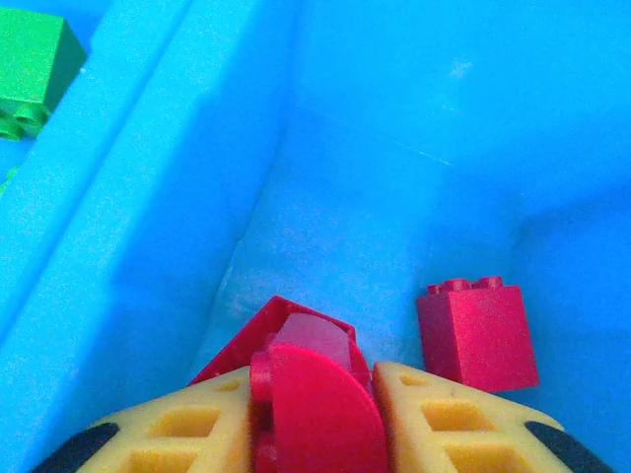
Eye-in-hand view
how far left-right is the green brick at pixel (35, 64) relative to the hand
Left by 10.6 cm
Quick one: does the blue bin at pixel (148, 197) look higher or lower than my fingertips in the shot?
Higher
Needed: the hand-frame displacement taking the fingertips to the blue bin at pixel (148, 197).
Left by 2.8 cm, up by 5.1 cm and back by 1.0 cm
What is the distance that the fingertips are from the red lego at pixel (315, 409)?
2.9 cm
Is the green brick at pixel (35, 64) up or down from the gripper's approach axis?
Up
